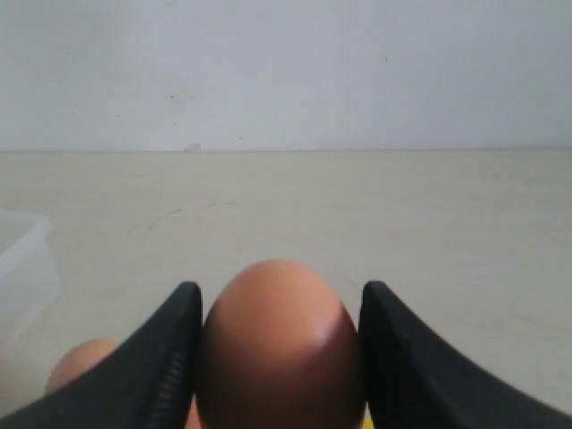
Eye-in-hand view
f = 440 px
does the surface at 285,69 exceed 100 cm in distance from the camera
no
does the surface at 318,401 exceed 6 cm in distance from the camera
yes
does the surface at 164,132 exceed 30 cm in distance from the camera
yes
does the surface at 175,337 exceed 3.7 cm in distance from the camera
yes
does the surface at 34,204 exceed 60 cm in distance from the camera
no
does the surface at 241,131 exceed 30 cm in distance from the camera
yes
